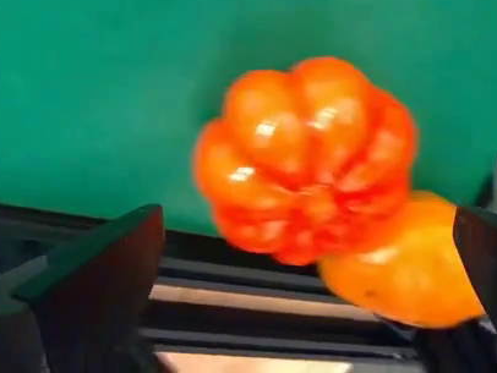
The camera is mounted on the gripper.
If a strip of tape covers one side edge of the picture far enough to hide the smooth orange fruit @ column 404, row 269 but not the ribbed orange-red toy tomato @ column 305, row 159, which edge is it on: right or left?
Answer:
Right.
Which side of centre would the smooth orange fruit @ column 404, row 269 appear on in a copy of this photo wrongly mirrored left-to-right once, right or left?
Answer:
Left.
